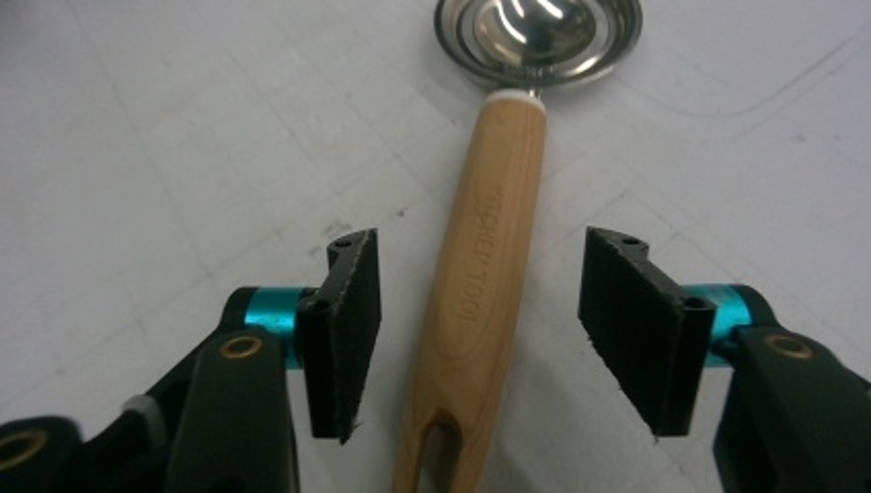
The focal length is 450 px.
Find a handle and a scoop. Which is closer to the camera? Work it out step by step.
Handle: pixel (473, 305), depth: about 10.8 cm
Scoop: pixel (531, 46), depth: about 16.4 cm
Compare the depths: 10.8 < 16.4
Closer to the camera: handle
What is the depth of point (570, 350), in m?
0.117
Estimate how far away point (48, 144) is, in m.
0.174
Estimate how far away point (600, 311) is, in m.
0.085
